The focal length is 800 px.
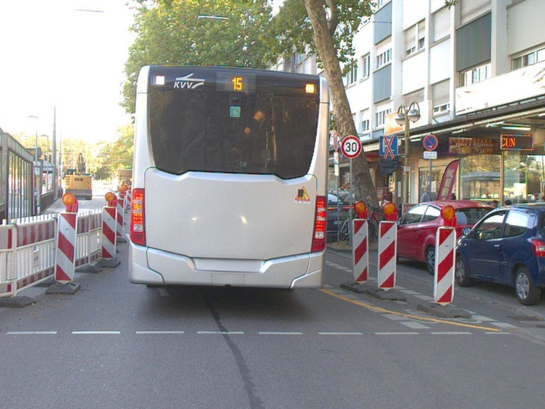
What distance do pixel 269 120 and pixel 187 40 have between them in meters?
48.9

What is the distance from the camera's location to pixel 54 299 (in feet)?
37.7

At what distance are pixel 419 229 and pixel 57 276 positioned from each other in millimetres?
8099

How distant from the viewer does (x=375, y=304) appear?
39.4 ft

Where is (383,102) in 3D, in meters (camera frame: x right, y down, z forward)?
(5.40, -4.72, 38.84)

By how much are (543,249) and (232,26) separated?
1804 inches

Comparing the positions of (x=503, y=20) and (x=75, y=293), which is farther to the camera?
(x=503, y=20)

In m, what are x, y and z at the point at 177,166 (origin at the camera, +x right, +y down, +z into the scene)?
(-1.15, -0.44, 9.67)

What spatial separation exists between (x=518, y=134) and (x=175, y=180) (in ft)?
51.6

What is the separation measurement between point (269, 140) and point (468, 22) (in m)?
20.4

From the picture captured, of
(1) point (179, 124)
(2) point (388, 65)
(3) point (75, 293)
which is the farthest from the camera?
(2) point (388, 65)

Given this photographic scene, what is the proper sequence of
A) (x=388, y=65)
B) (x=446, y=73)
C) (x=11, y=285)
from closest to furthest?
(x=11, y=285)
(x=446, y=73)
(x=388, y=65)

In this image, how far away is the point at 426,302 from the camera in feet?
38.5

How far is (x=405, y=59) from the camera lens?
36.0 metres

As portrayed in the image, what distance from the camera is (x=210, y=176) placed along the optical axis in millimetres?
9717

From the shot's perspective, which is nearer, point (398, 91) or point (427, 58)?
point (427, 58)

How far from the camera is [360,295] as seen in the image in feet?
42.2

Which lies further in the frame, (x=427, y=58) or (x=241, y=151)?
(x=427, y=58)

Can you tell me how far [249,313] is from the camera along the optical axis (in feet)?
34.5

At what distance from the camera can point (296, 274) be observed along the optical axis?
9874 millimetres

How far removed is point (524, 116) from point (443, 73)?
11.4 metres

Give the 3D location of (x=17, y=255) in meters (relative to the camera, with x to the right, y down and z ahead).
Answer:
(-3.46, 0.65, 10.85)

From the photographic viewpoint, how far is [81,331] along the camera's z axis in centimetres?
893
